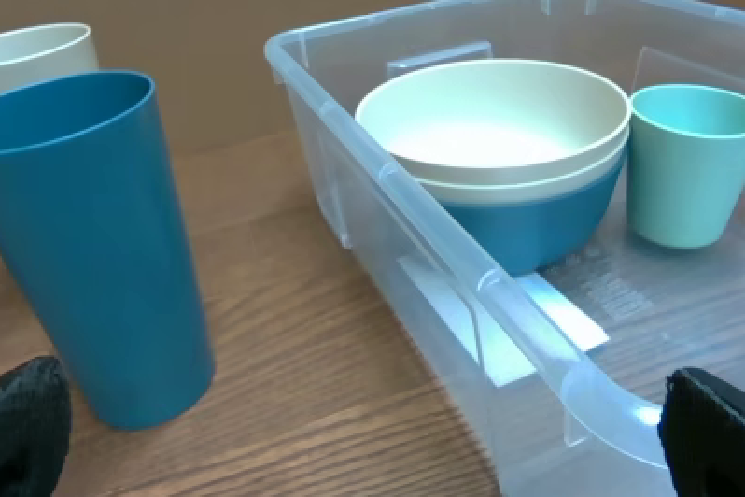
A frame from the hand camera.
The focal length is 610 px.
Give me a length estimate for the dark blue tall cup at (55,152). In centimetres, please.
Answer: About 18 centimeters
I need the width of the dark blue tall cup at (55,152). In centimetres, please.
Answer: About 8 centimeters
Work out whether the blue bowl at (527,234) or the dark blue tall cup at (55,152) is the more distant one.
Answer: The blue bowl
